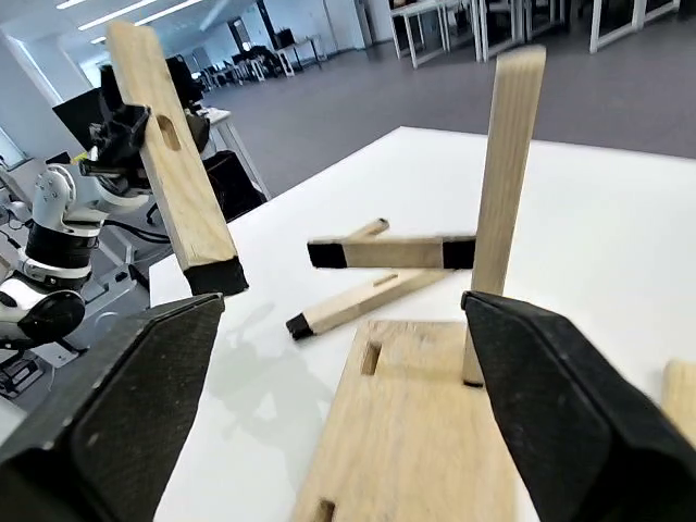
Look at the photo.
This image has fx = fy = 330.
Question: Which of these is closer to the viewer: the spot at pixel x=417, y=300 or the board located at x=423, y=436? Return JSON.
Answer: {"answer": "board located at x=423, y=436"}

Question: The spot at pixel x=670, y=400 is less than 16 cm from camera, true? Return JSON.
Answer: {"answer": false}

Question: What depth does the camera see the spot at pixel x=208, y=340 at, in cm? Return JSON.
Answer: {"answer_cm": 9.0}

